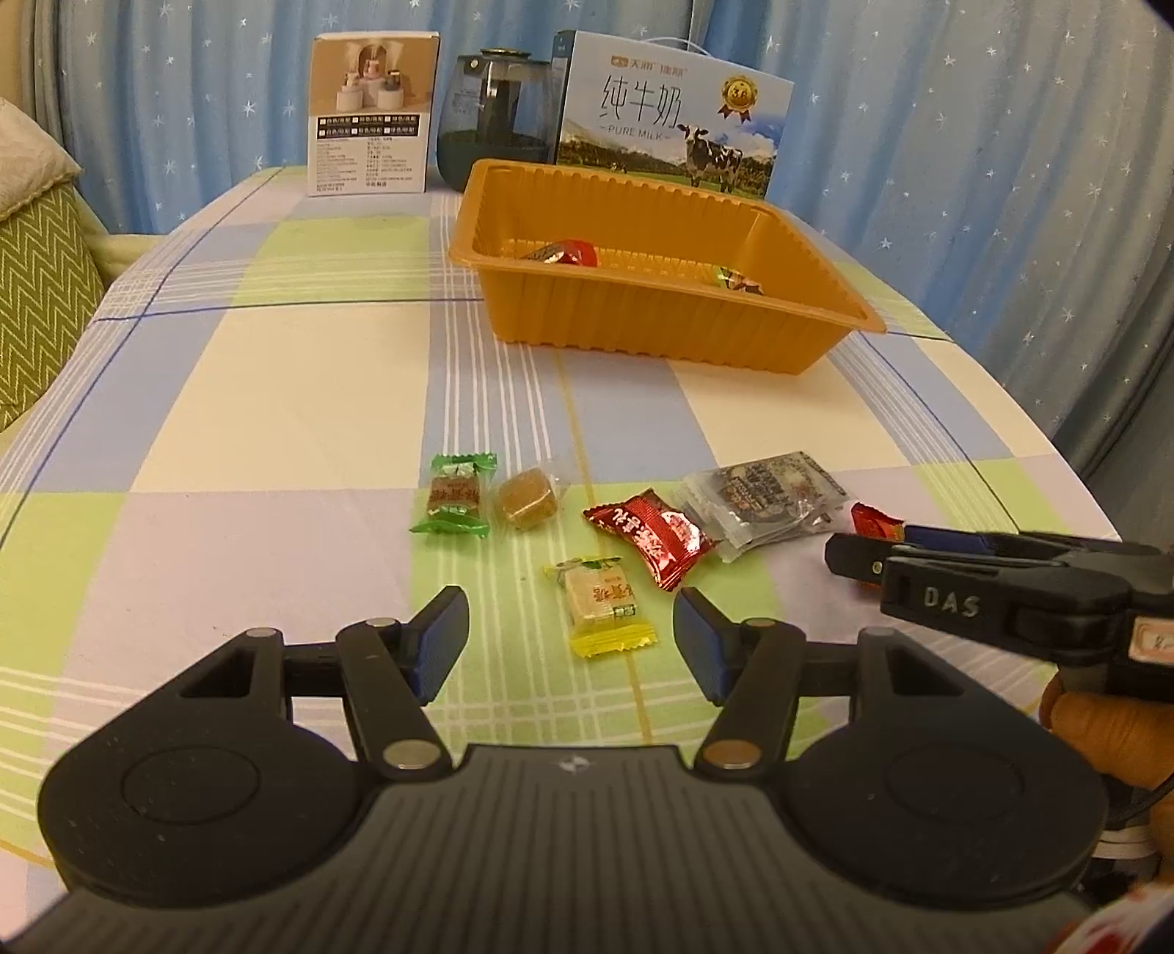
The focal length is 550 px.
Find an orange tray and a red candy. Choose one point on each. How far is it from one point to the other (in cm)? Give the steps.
Orange tray: pixel (658, 236), depth ≈ 44.3 cm
Red candy: pixel (666, 538), depth ≈ 21.4 cm
Difference across the image ≈ 22.9 cm
Depth difference = 44.3 − 21.4 = 22.9 cm
Distance = √(difference across the image² + depth difference²) = √(22.9² + 22.9²) = 32.4 cm
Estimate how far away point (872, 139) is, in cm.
67.8
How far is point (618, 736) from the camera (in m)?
0.166
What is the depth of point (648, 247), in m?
0.448
